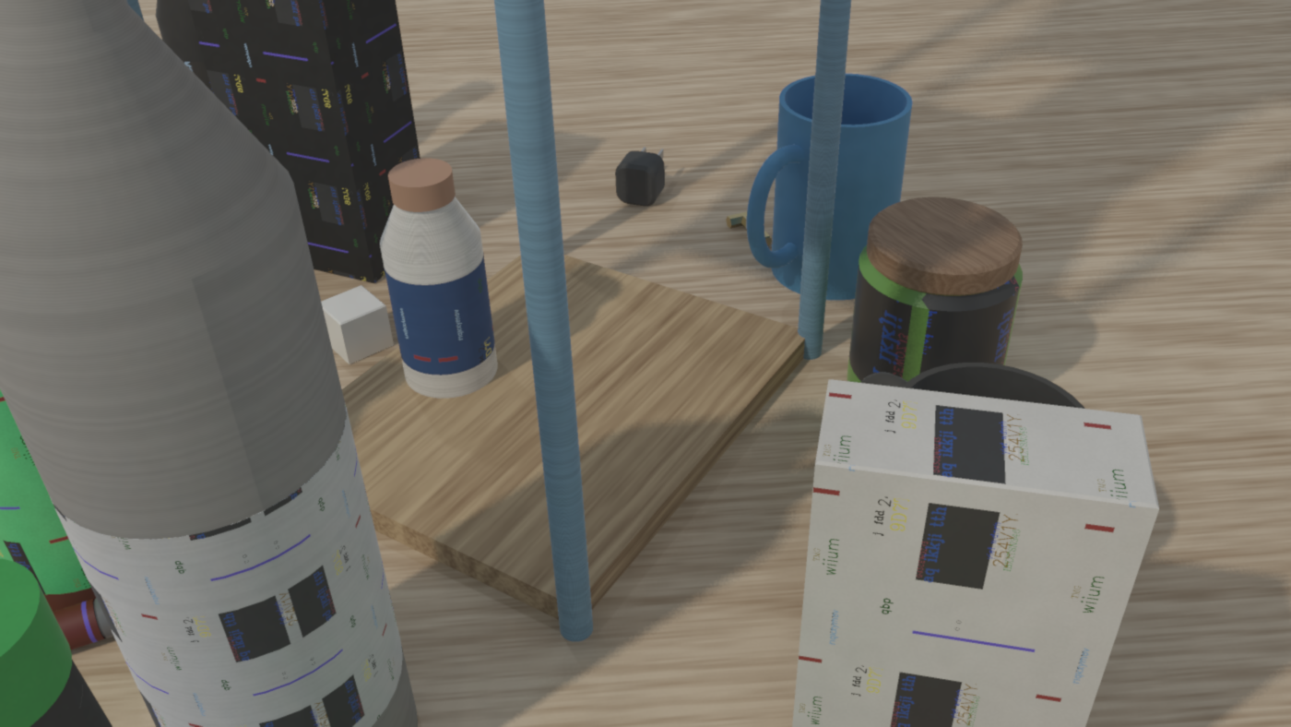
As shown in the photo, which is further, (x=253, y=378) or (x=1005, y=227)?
(x=1005, y=227)

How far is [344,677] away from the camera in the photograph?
375 mm

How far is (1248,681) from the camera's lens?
1.481 feet

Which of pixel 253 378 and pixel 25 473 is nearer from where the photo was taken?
pixel 253 378

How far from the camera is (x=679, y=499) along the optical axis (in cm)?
53.6

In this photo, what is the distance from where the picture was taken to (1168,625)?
475 mm

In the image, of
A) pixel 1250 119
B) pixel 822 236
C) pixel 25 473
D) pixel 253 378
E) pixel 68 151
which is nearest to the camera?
pixel 68 151

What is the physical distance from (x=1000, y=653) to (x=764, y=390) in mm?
266

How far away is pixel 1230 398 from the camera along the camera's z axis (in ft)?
1.95

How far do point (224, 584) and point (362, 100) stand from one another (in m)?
0.39

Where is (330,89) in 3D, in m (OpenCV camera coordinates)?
(-0.175, -0.152, 0.629)

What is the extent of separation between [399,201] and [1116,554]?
0.36 meters

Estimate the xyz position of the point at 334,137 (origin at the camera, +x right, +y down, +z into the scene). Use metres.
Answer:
(-0.178, -0.129, 0.648)

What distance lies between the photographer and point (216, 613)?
33.2 centimetres

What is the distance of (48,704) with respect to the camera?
0.644 feet

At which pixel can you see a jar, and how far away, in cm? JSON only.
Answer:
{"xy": [934, 288], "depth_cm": 52.5}

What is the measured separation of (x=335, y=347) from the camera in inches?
25.34

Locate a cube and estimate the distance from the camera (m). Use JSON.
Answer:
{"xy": [357, 324], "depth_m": 0.627}

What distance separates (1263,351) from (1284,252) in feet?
0.39
